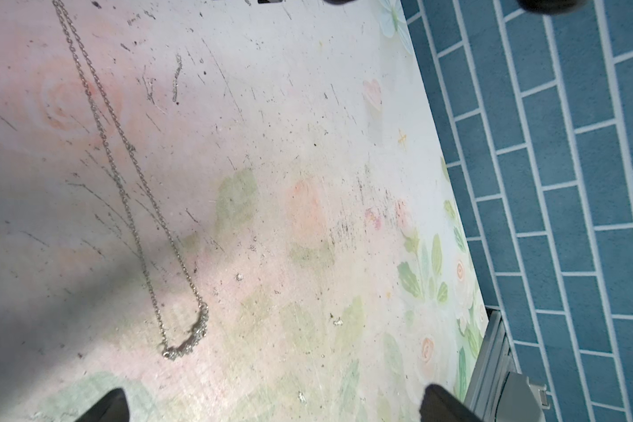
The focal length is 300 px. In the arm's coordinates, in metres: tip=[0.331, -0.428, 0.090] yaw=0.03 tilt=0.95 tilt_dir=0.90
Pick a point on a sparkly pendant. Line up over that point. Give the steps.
Sparkly pendant: pixel (200, 329)
Going straight down, the gripper lands at: (176, 354)
Gap right in the picture ≈ 0.012 m
Gap up in the picture ≈ 0.011 m
Picture right, in the arm's axes = (cos(yaw), sin(yaw)) = (cos(0.03), sin(0.03)) = (1.000, 0.030)
Picture up, in the arm's axes = (-sin(yaw), cos(yaw)) = (-0.030, 1.000)
Move = gap right · picture right + gap up · picture up = 0.012 · (1.000, 0.030) + 0.011 · (-0.030, 1.000) = (0.012, 0.011) m
New position = tip + move = (0.331, -0.428) + (0.012, 0.011) = (0.343, -0.417) m
Length of the move = √(0.012² + 0.011²) = 0.016 m
Already lined up (within 0.02 m)? 0.016 < 0.02, so yes
